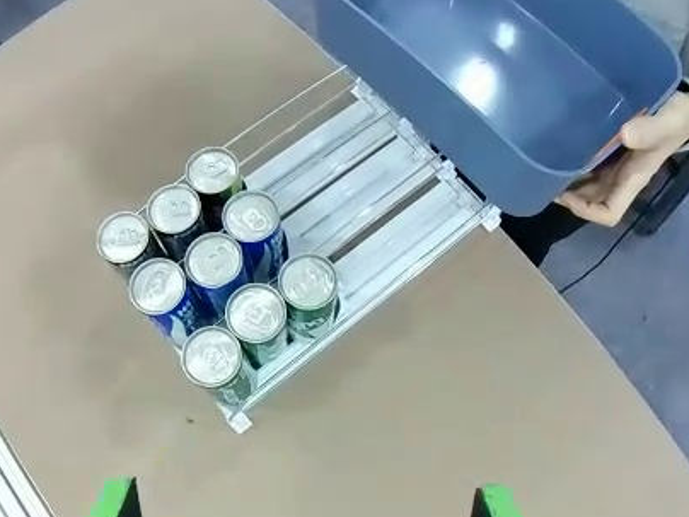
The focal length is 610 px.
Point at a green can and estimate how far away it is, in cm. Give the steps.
Pixel: (307, 277)
Endpoints: (288, 301), (339, 288)
Size in the image = √((339 - 288)² + (301 - 288)²) = 53 px
Actual size ≈ 4.5 cm
Depth = focal length · actual size / size in the image = 610 · 4.5 / 53 = 51.8 cm
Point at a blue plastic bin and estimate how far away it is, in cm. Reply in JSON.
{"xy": [483, 33], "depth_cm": 49.3}
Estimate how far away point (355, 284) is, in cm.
66.4
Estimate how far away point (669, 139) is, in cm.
38.5
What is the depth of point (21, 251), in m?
0.695
